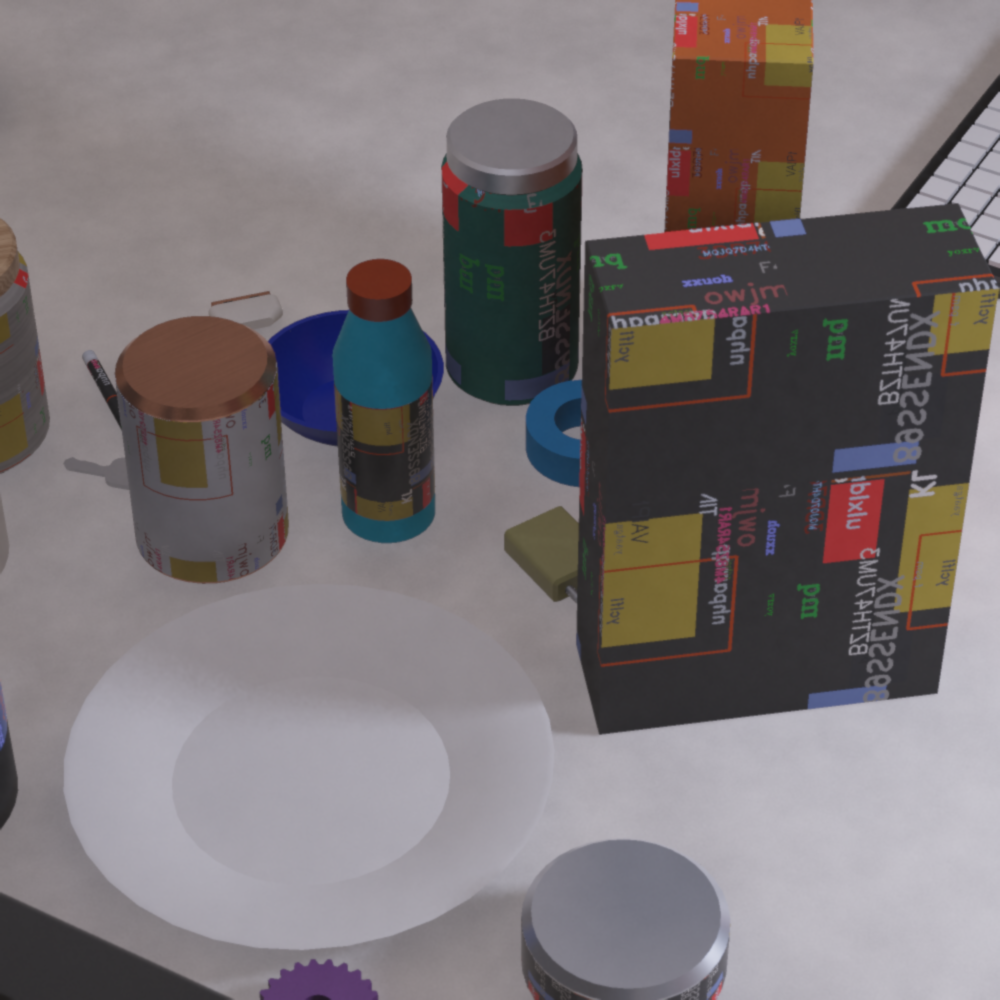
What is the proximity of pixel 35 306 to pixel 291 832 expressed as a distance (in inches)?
15.81

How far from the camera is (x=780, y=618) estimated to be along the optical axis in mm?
1203

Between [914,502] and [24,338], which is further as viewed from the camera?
[24,338]

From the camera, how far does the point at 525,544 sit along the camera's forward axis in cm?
130.6

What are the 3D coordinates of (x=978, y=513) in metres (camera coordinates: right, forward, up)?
(0.233, 1.343, -0.007)

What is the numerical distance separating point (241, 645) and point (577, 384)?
23.6 centimetres

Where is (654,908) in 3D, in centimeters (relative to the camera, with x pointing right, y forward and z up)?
(6.3, 111.8, -16.6)

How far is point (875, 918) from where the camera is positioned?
3.802 ft

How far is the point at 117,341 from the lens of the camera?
1.44m

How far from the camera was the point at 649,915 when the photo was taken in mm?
1116

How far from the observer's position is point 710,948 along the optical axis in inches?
43.44

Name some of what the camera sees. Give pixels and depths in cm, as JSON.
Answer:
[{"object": "key", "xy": [108, 471], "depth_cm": 136.3}]

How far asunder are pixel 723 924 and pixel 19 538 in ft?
1.37

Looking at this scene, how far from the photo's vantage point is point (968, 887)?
1.17 metres

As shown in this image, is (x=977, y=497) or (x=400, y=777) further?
(x=977, y=497)

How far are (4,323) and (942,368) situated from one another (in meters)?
0.46

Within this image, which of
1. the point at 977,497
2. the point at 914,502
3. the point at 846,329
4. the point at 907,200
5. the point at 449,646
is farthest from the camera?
the point at 907,200

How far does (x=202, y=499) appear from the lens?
1.27 m
